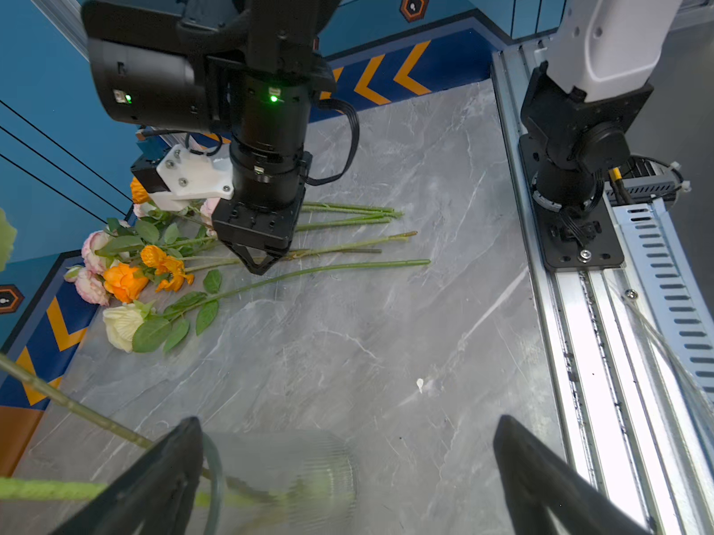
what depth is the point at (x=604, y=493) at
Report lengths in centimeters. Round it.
Roughly 25 cm.

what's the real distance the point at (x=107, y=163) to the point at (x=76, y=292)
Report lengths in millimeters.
Roughly 254 mm.

